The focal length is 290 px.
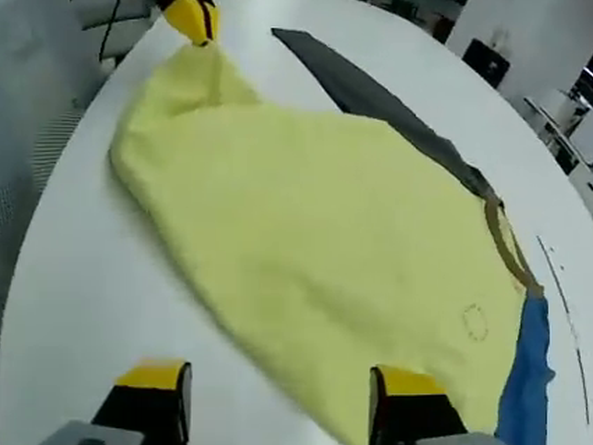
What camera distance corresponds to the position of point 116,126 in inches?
8.15

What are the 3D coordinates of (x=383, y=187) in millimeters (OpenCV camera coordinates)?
(69, -28, 227)

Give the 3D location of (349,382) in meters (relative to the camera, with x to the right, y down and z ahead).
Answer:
(0.028, 0.080, 0.130)

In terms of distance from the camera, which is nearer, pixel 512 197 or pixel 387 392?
pixel 387 392

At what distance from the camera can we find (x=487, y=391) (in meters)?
0.149

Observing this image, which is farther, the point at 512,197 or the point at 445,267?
the point at 512,197

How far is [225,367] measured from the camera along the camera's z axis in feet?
0.414

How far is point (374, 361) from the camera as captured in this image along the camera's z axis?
0.460ft

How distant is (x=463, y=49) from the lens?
2.091 metres

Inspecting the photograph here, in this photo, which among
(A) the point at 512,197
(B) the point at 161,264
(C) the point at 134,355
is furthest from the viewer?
(A) the point at 512,197

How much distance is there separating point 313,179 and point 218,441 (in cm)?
17.2

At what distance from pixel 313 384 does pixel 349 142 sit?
0.641ft

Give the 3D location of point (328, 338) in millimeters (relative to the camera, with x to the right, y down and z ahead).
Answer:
(17, 59, 142)

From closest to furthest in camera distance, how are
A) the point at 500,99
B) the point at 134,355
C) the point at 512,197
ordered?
the point at 134,355, the point at 512,197, the point at 500,99

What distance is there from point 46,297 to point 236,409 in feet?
0.392

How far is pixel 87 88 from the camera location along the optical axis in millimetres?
236

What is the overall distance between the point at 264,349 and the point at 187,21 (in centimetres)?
24.5

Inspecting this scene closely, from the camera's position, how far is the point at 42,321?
0.353 feet

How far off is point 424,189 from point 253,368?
0.209 metres

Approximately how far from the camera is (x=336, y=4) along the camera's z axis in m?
0.847

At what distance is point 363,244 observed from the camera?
181 mm

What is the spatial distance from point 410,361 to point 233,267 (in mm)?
113

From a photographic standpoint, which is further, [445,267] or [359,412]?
[445,267]
